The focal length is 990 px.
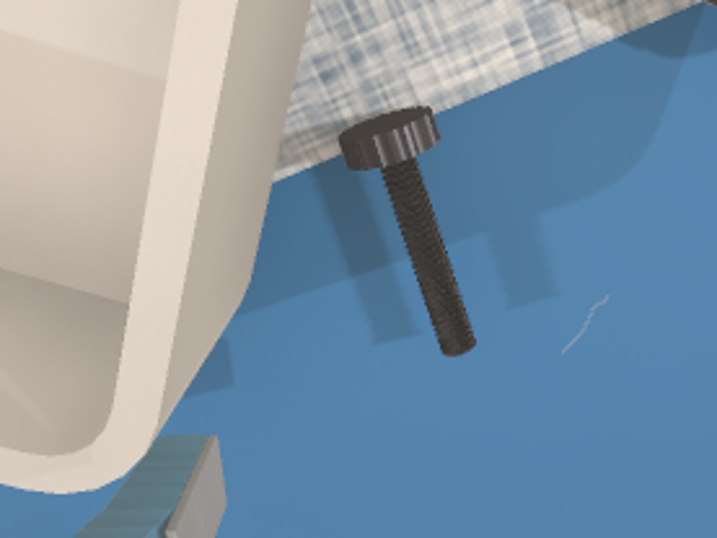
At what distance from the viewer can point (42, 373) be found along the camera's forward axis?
194 millimetres

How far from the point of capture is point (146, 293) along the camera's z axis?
0.157 meters

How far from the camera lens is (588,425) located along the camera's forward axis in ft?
0.742

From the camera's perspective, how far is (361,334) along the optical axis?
0.741 ft

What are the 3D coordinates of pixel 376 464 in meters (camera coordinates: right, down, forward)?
(0.004, 0.047, 0.238)

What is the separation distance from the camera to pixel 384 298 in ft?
0.727

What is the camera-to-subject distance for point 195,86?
144mm

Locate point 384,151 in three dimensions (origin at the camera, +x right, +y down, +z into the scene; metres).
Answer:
(0.005, -0.022, 0.187)

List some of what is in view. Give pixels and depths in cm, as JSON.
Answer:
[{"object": "bolt", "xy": [397, 153], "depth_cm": 18.7}]

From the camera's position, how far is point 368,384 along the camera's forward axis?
0.756 feet

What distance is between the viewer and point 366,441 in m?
0.236
